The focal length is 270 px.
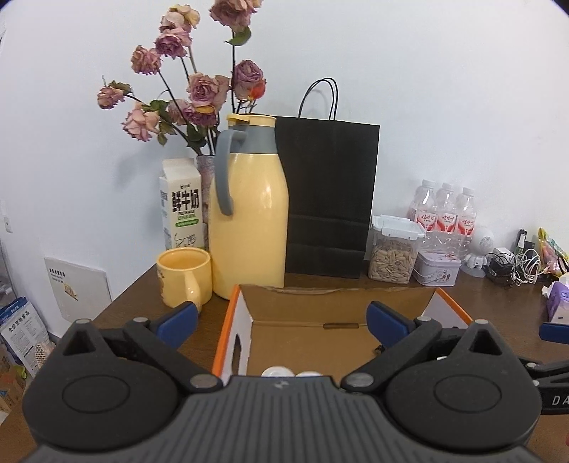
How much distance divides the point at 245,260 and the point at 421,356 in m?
0.367

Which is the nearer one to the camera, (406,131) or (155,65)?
(155,65)

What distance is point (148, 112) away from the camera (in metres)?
0.399

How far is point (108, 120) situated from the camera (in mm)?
618

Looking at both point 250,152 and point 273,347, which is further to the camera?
point 250,152

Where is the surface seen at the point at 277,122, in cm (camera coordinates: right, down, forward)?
(-0.9, -23.4, 50.4)

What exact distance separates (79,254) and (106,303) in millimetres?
213

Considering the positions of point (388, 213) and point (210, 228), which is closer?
point (210, 228)

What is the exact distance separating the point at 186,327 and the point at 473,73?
2.709ft

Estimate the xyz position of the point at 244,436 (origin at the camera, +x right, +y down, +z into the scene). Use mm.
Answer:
(-7, 39, 41)

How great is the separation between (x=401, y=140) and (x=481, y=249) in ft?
1.184

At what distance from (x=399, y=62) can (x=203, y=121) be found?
1.597 feet

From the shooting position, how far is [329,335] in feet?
1.232

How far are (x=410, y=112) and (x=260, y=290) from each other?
0.539 meters

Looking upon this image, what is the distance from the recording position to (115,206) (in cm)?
70.3

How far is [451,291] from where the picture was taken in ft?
1.676

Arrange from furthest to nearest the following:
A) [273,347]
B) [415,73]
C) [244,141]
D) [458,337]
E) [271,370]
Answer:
[415,73]
[244,141]
[273,347]
[271,370]
[458,337]

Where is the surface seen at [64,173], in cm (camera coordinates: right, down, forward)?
(-77.1, -22.7, 68.6)

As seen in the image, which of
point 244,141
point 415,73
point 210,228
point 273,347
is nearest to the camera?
point 273,347

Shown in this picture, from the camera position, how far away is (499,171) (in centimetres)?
54.8

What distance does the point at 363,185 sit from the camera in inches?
19.76

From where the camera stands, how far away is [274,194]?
16.37 inches

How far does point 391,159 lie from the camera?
0.586 m
